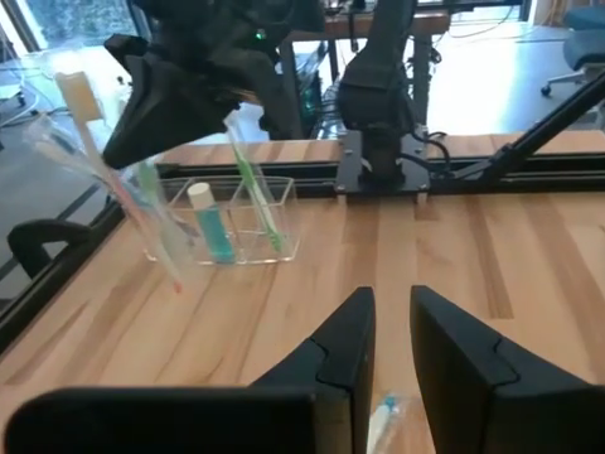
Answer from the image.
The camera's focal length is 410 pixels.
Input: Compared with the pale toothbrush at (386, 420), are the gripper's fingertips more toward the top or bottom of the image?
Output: top
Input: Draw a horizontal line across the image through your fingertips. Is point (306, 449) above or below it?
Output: below
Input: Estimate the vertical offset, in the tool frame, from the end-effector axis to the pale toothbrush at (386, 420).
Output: 0.186 m down
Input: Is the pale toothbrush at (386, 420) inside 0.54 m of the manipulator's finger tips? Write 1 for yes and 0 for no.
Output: 1
